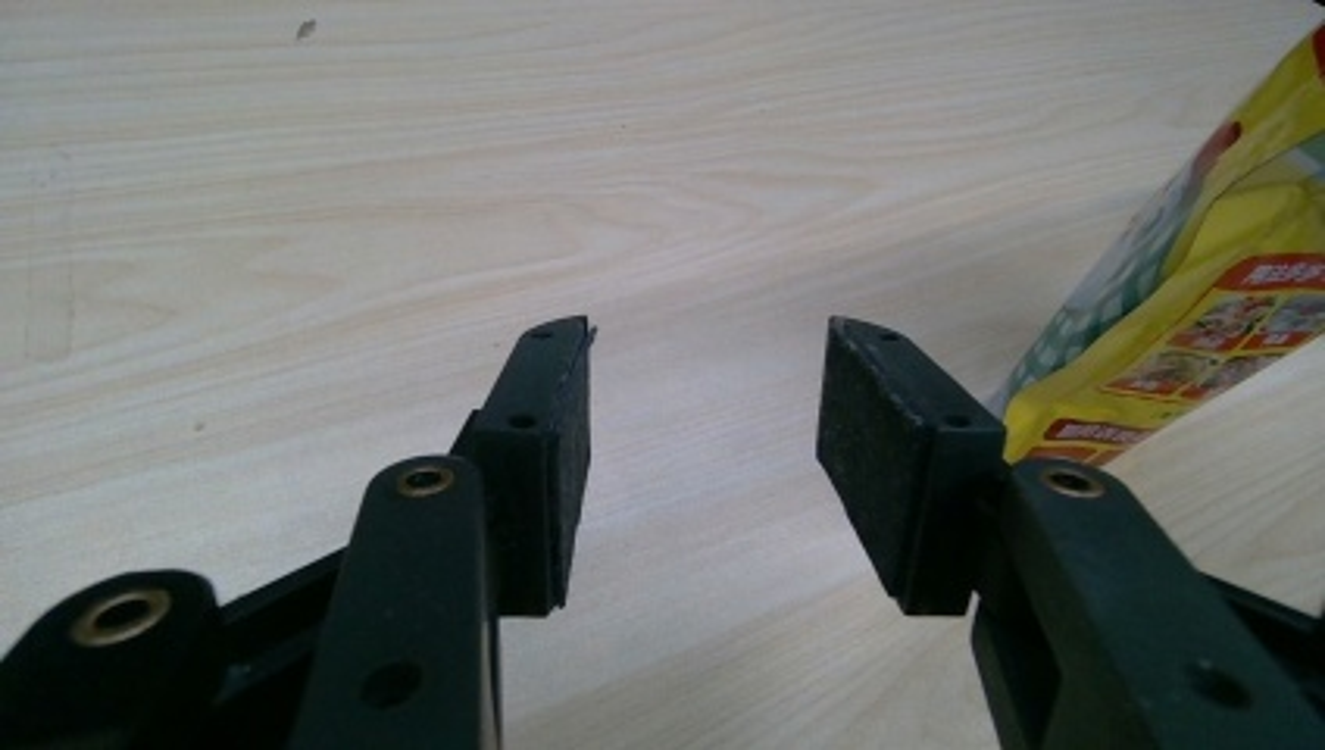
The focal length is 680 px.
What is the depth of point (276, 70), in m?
0.249
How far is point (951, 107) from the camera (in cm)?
31.8
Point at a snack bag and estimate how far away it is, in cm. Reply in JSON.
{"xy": [1195, 304], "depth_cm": 11.0}
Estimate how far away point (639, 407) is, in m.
0.184
